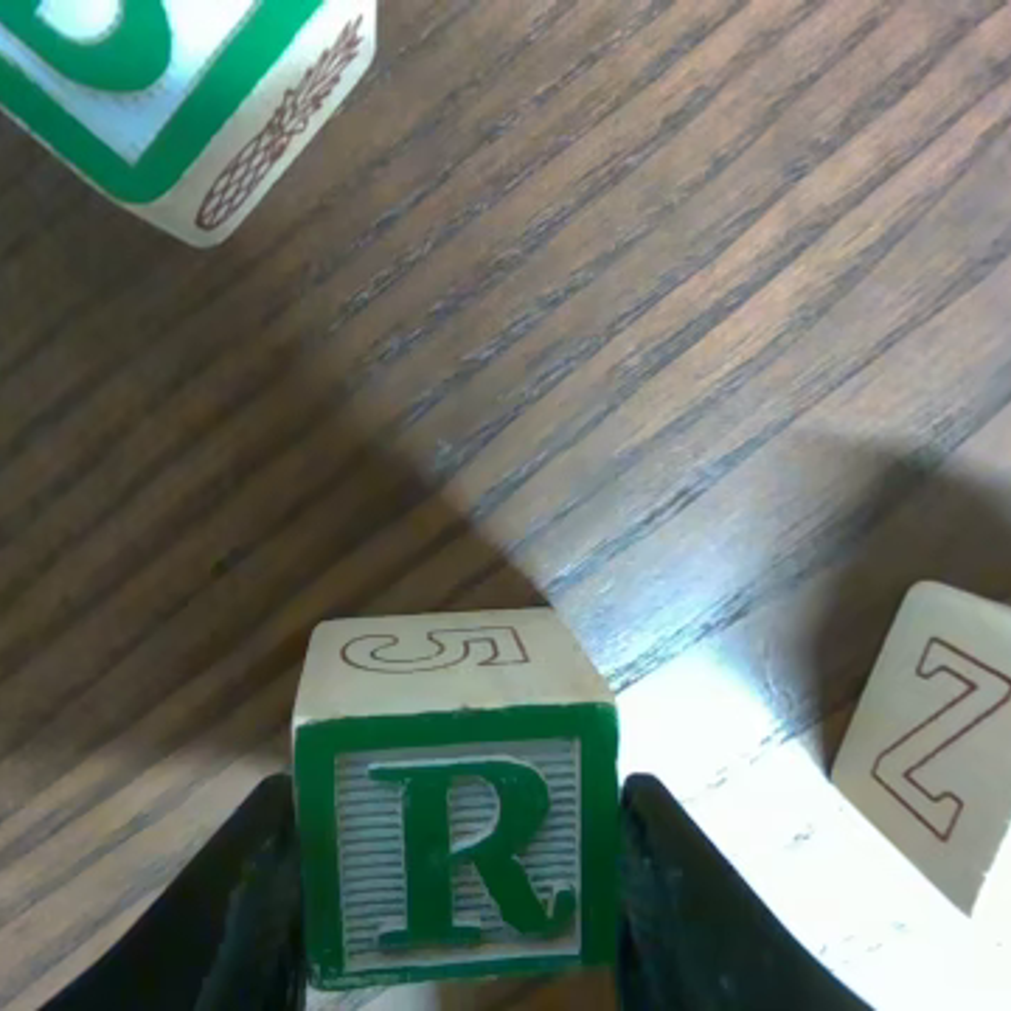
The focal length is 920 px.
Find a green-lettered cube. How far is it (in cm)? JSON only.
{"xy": [456, 706], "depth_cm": 8.2}
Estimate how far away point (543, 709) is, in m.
0.081
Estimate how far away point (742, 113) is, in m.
0.103
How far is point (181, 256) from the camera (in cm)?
10.2
